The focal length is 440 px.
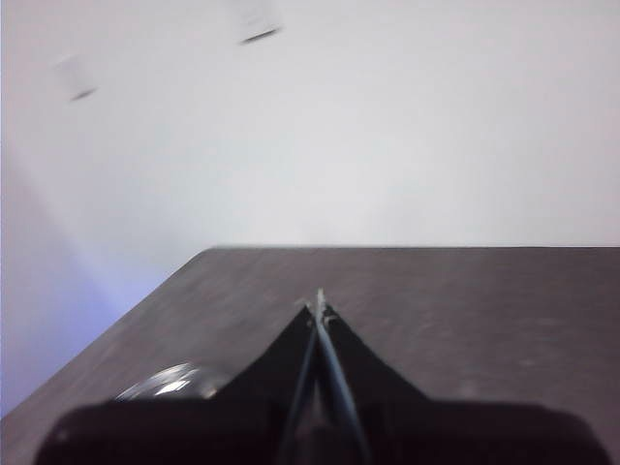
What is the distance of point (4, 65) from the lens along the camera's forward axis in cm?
113.8

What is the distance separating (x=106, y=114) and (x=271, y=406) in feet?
3.867

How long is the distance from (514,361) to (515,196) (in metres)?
0.298

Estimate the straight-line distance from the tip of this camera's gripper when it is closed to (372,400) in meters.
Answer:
0.058

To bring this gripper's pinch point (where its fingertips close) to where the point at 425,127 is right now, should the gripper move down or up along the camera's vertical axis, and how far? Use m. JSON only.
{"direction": "up", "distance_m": 0.204}

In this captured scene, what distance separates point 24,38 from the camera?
1.054 m

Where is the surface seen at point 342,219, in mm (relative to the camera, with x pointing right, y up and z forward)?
(53, 25, 936)

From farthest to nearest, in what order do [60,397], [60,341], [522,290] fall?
[60,341]
[60,397]
[522,290]

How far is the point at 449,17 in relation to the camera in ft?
2.119

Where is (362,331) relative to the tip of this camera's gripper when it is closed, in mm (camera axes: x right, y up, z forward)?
(73, -137, 570)

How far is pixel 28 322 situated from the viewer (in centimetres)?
139.8

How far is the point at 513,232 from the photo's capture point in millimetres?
777

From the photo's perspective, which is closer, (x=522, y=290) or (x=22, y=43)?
(x=522, y=290)

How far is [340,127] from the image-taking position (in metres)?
0.821

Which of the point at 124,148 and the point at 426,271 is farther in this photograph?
the point at 124,148

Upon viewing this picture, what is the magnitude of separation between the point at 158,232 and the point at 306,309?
120.8 centimetres

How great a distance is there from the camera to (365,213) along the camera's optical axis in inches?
35.48

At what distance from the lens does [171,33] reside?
87.0cm

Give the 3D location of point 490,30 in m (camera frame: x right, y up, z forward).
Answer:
(0.248, 0.289, 0.631)

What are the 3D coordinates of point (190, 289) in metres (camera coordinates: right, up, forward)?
(-0.292, -0.133, 1.001)

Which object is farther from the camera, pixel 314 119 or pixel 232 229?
pixel 232 229

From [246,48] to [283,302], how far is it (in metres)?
0.484

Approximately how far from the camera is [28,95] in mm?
1164

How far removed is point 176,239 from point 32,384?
2.394 feet

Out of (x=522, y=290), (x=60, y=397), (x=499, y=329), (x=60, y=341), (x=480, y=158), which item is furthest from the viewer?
(x=60, y=341)

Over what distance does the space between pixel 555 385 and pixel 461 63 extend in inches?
18.50

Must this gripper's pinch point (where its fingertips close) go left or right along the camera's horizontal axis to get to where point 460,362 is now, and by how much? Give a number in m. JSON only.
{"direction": "right", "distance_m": 0.194}
